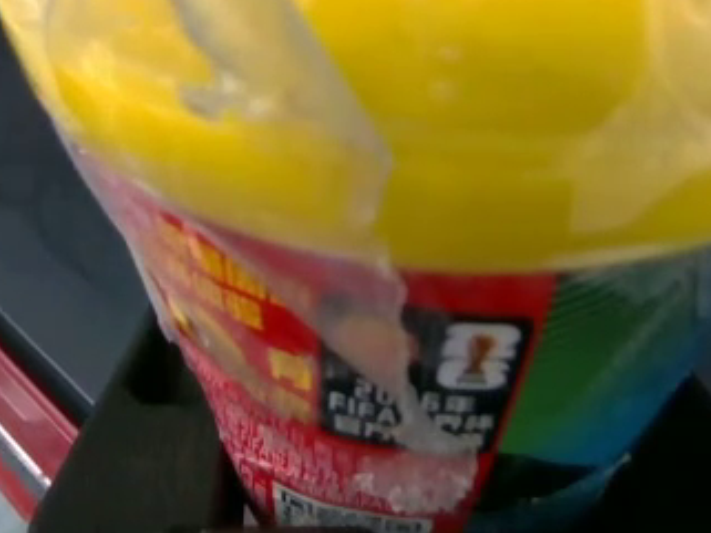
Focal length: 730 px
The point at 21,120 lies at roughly 395mm from the camera.
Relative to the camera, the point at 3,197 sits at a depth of 359mm.
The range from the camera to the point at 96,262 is 335mm.
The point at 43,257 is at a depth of 336mm.
